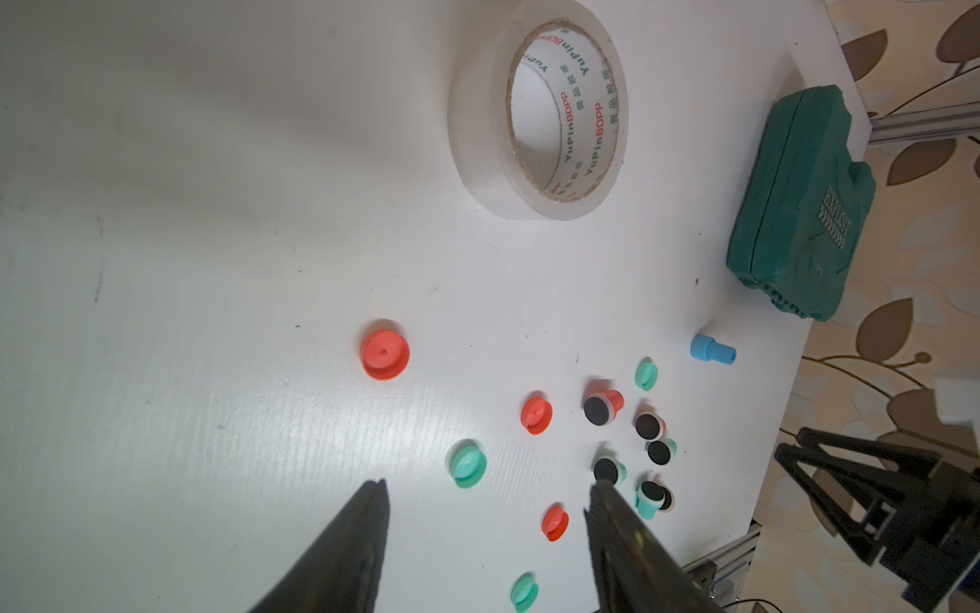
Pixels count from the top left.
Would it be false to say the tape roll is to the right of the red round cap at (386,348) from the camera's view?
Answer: no
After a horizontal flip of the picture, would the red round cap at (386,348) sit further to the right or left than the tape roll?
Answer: right
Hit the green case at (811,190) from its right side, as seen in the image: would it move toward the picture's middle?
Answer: yes
